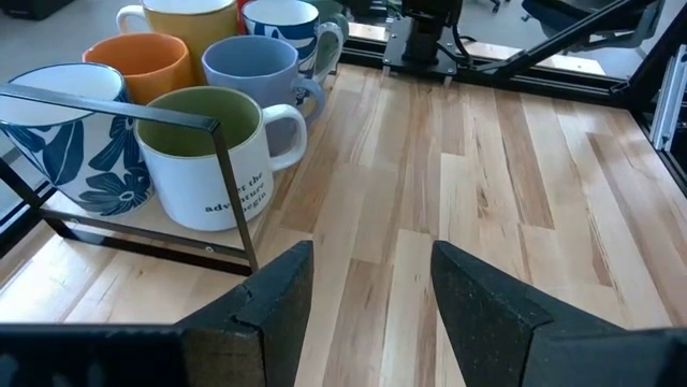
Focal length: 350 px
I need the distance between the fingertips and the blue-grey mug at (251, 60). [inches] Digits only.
12.3
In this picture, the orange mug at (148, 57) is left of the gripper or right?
left
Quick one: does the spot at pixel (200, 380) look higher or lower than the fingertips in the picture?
lower
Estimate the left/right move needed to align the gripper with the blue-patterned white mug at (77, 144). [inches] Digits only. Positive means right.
-7.8
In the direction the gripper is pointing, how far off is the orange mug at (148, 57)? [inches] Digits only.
10.8
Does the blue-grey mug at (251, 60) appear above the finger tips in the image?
yes
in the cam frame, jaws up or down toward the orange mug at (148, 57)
up
